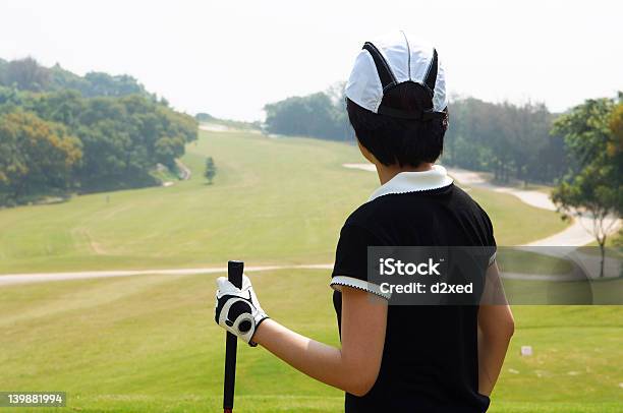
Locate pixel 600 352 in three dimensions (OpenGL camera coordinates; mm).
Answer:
(6223, -3150, -16797)

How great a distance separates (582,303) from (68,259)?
3131 centimetres

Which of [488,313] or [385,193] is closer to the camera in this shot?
[385,193]

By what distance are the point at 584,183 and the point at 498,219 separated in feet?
93.6

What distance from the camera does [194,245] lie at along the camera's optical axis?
62.7 meters

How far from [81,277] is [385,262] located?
40991 mm

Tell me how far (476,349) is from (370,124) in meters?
0.83

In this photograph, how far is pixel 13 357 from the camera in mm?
23625

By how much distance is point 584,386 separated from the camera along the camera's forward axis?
14.7 metres

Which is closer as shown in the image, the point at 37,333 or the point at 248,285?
the point at 248,285

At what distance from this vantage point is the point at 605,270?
39.2 metres

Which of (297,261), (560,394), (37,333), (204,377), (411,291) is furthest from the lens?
(297,261)

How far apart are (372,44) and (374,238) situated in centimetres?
62

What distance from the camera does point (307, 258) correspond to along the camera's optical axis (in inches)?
2002

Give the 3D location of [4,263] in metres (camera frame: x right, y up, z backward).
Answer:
(-18.78, -3.52, -47.66)

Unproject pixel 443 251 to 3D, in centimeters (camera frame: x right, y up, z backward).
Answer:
(40, -14, -235)

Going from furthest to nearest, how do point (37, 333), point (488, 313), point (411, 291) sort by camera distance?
point (37, 333) → point (488, 313) → point (411, 291)

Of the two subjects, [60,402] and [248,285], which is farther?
[60,402]

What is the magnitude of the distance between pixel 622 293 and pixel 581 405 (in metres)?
24.3

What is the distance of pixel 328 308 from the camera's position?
33406 millimetres

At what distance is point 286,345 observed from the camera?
92.4 inches

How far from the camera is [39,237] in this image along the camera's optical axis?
65.0 m

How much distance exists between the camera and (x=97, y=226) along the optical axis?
7138 centimetres
